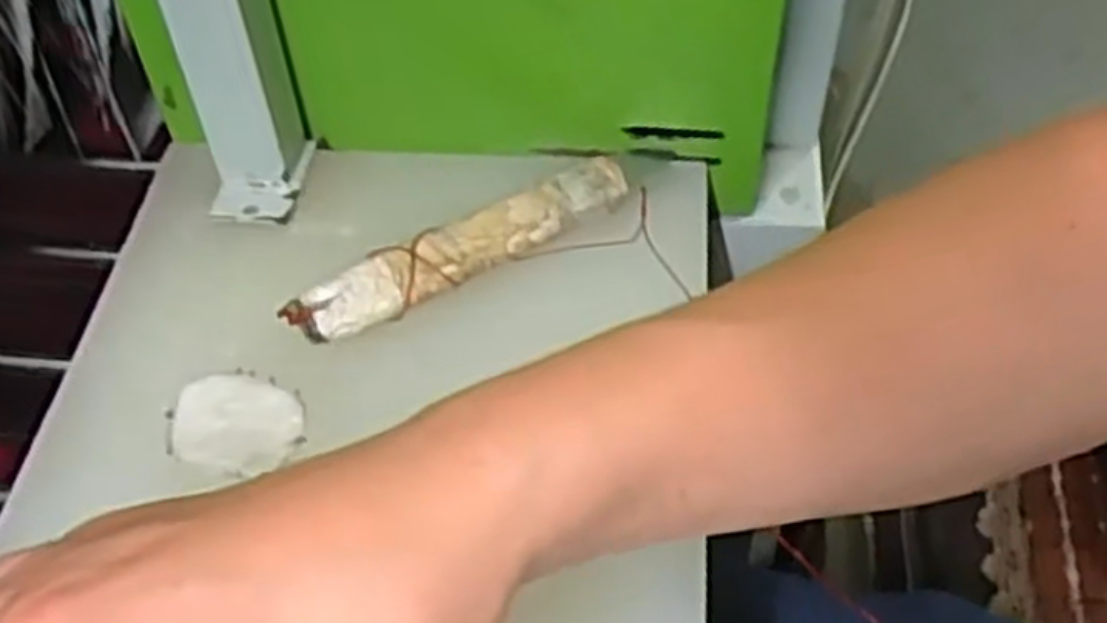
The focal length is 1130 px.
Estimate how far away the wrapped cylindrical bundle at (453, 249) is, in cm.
44.5
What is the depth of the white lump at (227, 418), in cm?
40.2
